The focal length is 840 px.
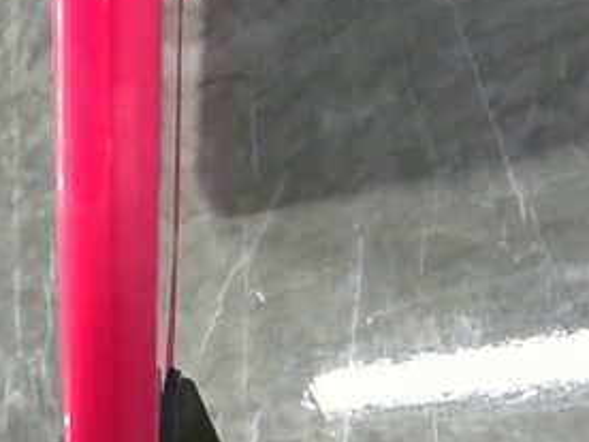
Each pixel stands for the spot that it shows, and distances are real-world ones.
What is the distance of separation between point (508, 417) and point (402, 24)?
13.7cm

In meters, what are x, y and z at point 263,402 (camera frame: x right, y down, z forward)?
(-0.013, 0.077, 0.353)

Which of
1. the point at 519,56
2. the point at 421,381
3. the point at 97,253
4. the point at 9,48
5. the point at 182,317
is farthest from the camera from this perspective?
the point at 9,48

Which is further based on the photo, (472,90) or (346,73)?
(346,73)

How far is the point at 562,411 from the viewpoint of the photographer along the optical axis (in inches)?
11.03

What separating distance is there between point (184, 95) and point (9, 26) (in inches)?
4.79

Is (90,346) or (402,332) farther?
(402,332)

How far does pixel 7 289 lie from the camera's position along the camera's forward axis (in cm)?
44.7

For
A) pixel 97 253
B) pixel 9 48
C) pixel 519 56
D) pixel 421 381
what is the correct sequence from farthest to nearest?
pixel 9 48
pixel 421 381
pixel 519 56
pixel 97 253

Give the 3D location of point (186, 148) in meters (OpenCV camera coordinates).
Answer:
(-0.046, -0.031, 0.357)

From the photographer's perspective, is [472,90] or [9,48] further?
[9,48]

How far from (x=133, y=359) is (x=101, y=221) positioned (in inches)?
0.41

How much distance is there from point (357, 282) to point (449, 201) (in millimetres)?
48

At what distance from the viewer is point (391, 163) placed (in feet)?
1.00

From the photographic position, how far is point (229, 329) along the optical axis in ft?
1.17

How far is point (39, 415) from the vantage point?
447 millimetres

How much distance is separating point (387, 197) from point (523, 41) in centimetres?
6.8

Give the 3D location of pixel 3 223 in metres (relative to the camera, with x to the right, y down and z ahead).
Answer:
(-0.158, 0.001, 0.441)

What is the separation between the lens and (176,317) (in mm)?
374

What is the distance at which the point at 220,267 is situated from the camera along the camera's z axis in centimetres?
35.5

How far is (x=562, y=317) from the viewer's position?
0.907 feet

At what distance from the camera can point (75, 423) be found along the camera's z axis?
58mm

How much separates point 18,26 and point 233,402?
21.3 cm
